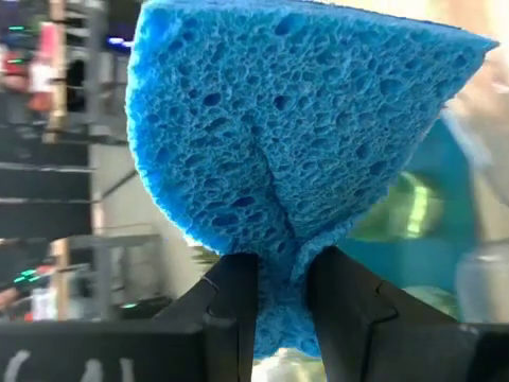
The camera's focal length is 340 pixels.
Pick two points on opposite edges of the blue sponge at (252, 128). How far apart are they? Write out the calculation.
Actual size ≈ 6.2 cm
Endpoints: (131, 59), (376, 200)
Apparent size = √((376 - 131)² + (200 - 59)²) = 283 px
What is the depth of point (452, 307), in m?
0.326
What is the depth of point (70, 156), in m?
4.093
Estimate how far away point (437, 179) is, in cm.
34.8
